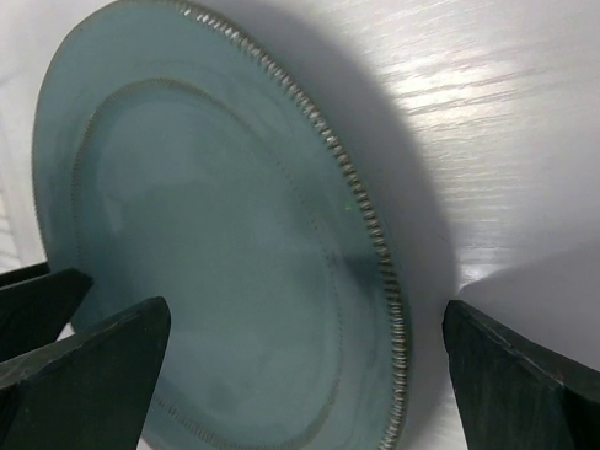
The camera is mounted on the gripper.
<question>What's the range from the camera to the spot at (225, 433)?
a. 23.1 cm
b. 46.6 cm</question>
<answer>a</answer>
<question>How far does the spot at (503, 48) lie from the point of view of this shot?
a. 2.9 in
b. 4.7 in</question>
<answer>b</answer>
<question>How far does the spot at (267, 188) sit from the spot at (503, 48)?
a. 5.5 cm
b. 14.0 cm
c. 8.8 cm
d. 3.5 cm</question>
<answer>c</answer>
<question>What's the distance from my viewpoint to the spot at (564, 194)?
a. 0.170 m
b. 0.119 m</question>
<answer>b</answer>
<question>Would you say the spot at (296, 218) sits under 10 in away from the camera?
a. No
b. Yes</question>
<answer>b</answer>
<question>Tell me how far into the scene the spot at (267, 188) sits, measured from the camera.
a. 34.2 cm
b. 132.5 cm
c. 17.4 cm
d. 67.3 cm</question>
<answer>c</answer>
